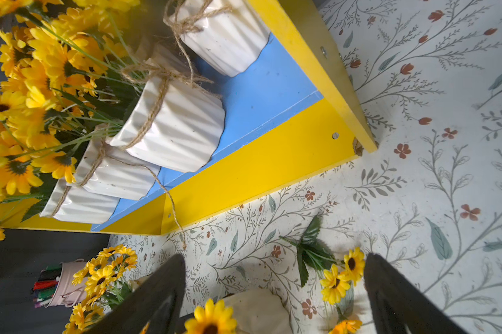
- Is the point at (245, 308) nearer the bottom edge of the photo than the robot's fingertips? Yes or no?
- Yes
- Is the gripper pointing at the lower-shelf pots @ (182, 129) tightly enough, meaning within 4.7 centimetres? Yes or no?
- No
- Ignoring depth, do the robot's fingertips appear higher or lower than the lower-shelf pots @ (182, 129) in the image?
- Lower
